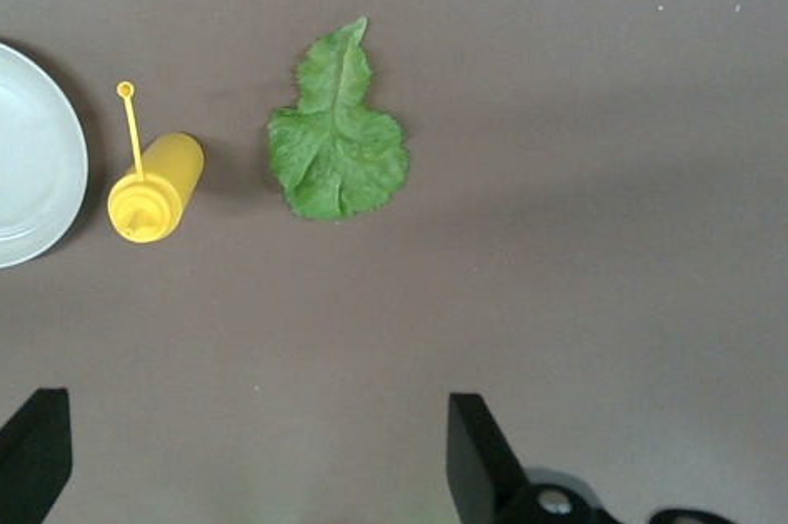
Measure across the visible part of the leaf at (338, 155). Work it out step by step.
Real size ≈ 13.9 cm
Edges: (306, 57), (357, 212)
Size in the image = √((357 − 306)² + (212 − 57)²) = 163 px
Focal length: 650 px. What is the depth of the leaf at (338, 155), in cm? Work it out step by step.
Depth = focal length × real size ÷ size in the image = 650 × 13.9 ÷ 163 = 55.4 cm
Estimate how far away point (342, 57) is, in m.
0.513
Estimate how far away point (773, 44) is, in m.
0.534
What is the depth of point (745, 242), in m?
0.580
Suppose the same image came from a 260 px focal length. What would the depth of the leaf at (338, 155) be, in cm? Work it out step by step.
Depth = focal length × real size ÷ size in the image = 260 × 13.9 ÷ 163 = 22.2 cm
